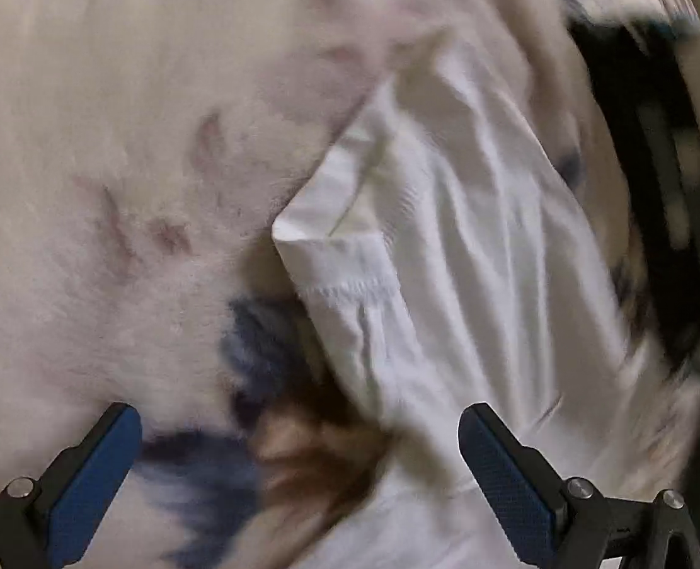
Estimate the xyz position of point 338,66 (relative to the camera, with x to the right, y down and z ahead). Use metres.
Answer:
(-0.002, -0.078, 0.123)

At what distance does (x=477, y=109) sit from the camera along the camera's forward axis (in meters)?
0.141

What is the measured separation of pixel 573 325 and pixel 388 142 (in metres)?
0.138

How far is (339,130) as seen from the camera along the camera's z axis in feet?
0.406

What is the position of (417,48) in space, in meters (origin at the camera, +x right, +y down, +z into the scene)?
(0.030, -0.095, 0.135)

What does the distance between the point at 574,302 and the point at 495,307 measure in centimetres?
6.6

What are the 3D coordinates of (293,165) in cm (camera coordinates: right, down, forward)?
(-1.8, -3.8, 11.9)

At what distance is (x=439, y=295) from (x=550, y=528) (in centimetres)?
9.0

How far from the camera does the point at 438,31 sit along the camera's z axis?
0.138m

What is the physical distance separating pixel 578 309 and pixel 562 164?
2.96 inches

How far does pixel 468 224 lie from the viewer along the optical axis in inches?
5.64

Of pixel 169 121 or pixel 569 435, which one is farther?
pixel 569 435

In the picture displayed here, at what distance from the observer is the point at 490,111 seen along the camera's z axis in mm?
147

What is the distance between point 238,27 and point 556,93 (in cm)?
16.7

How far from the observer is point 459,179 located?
0.467 feet

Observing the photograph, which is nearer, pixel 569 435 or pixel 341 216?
pixel 341 216

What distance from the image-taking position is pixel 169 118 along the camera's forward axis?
0.337 ft

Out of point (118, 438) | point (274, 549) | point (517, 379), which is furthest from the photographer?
point (517, 379)

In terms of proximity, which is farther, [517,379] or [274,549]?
[517,379]

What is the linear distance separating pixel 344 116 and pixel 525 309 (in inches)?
4.46

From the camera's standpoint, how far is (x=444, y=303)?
0.459 feet

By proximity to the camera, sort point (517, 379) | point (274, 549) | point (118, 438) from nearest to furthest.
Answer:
point (118, 438) < point (274, 549) < point (517, 379)

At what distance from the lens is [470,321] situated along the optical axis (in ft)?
0.485
